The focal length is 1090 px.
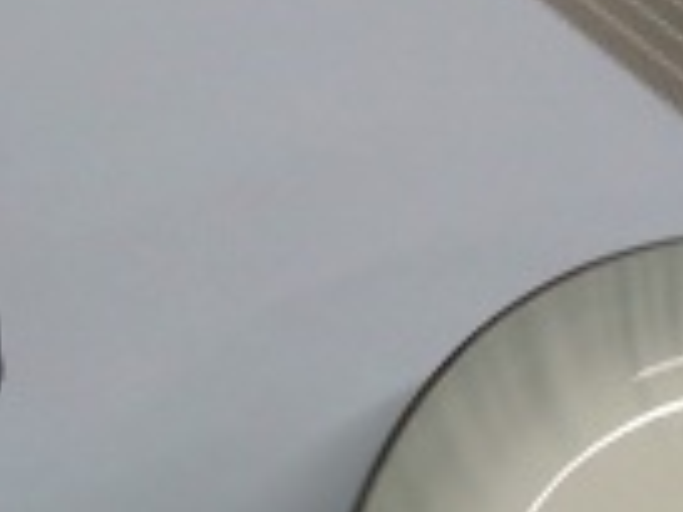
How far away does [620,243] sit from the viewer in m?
0.257

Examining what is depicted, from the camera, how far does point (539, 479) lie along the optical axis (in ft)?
0.633

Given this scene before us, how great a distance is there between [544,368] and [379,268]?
62mm

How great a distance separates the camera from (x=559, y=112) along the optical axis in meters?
0.286

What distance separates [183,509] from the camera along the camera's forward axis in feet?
0.677

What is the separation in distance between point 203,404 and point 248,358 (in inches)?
0.54

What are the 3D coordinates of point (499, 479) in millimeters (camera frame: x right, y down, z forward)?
(27, 37, 188)

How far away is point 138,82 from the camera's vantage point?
28.2 cm

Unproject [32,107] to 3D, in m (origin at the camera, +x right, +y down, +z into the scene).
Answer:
(-0.076, -0.037, 0.274)

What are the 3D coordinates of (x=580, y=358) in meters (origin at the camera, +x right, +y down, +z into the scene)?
(0.044, 0.018, 0.199)

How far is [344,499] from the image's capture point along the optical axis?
0.210 m

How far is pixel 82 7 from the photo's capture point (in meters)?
0.302

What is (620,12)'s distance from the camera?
1.042ft

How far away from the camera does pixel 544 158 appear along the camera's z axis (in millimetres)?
275

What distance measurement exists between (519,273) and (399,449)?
8.7cm
